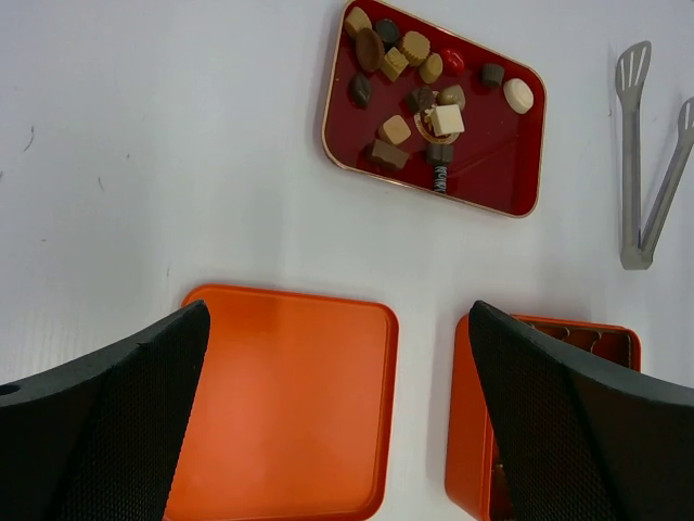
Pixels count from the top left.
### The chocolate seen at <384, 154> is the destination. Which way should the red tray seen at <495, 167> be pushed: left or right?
left

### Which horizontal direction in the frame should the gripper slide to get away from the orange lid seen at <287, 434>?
right

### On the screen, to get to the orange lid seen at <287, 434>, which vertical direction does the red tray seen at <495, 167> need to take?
down

